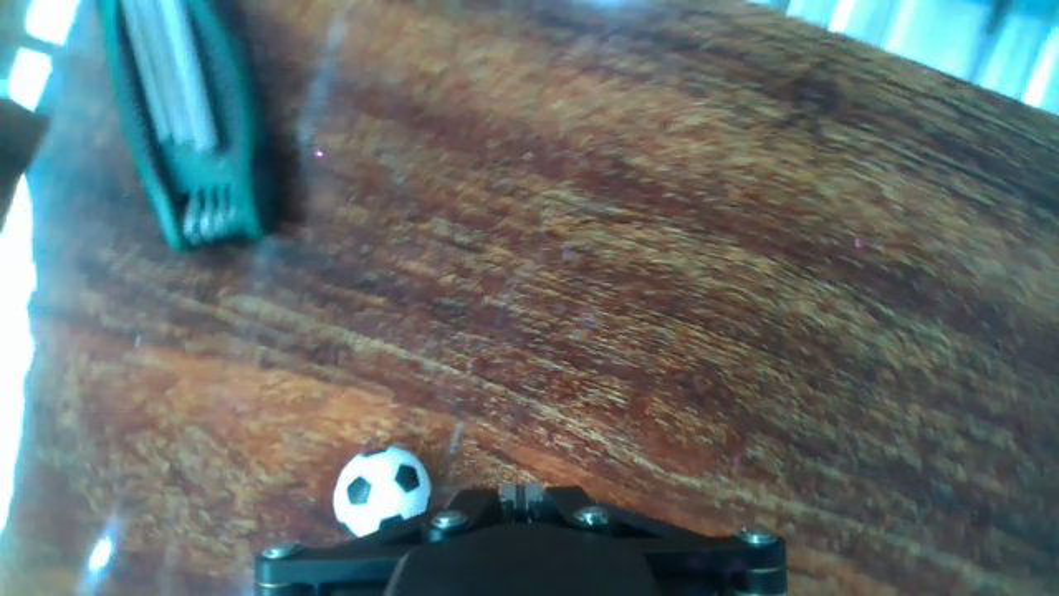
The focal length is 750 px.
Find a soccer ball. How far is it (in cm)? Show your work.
Pixel: (384, 480)
Endpoints: (333, 505), (426, 470)
Size in the image = √((426 − 333)² + (505 − 470)²) = 99 px
Real size ≈ 3.5 cm
Depth = focal length × real size / size in the image = 750 × 3.5 / 99 = 26.5 cm
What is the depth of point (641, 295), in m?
0.293
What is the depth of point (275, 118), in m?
0.288
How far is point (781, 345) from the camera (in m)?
0.294
